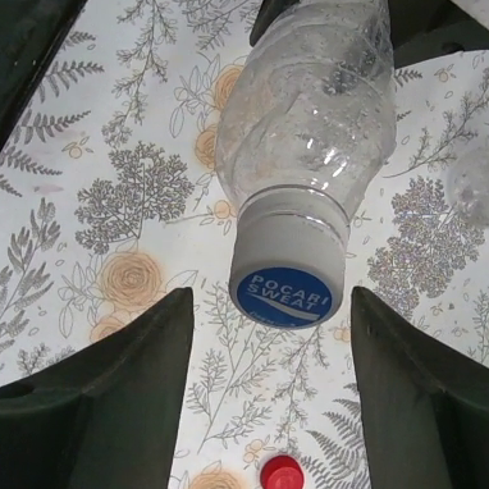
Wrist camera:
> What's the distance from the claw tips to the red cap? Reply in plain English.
The straight-line distance between the gripper tips and the red cap is 10.6 inches.
